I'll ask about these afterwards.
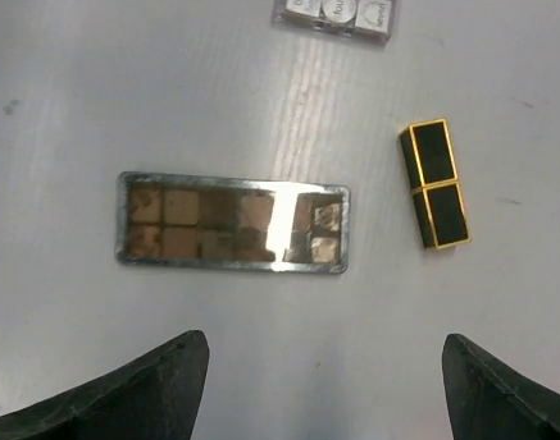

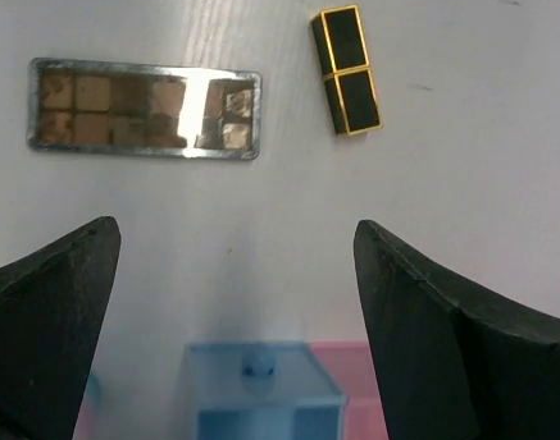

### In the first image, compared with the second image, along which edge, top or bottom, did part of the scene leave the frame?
bottom

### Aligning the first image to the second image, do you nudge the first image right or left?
left

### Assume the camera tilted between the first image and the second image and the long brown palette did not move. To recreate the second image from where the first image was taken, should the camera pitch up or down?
down

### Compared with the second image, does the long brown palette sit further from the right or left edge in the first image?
left

